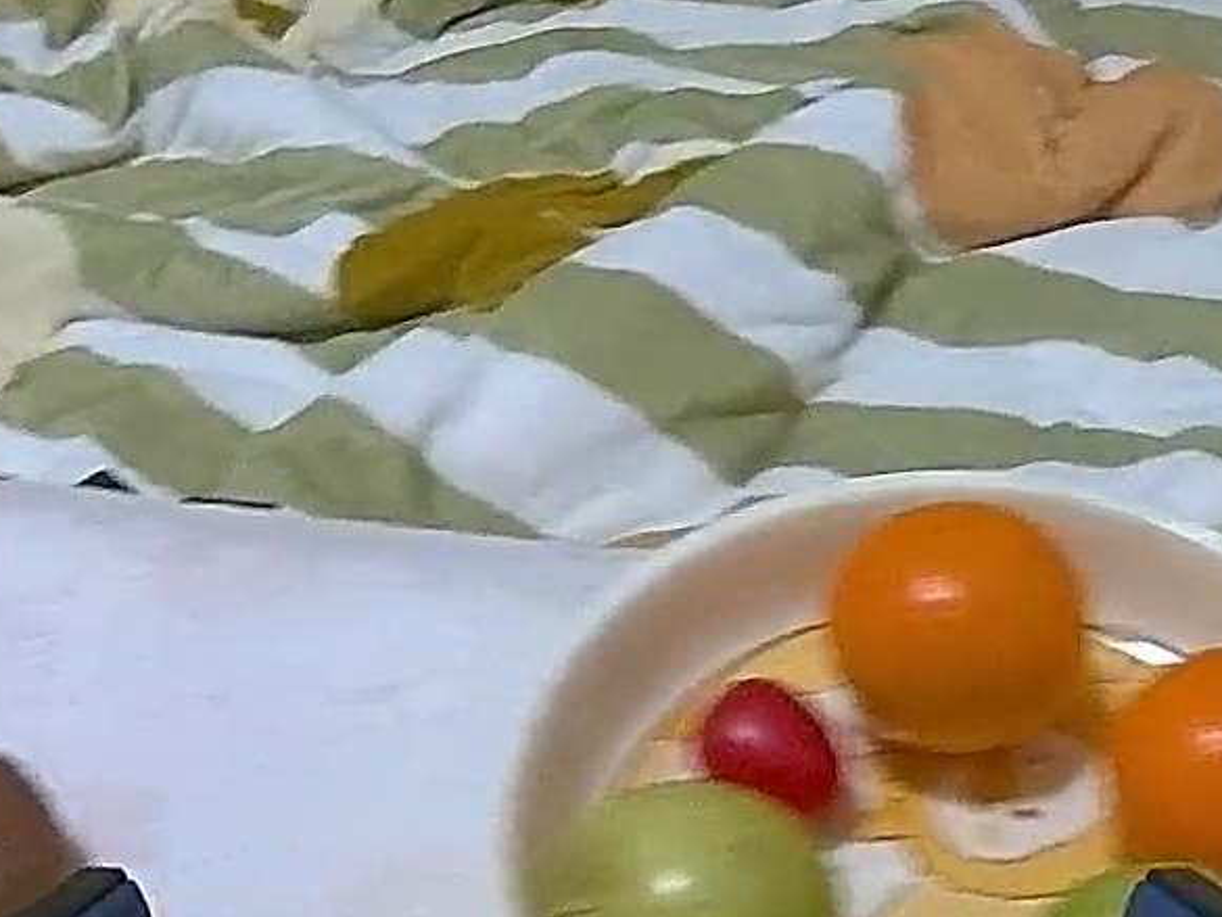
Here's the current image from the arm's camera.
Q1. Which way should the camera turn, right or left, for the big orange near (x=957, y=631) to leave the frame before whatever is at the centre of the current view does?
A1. Left.

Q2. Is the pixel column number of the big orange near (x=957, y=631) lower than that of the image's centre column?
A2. No.

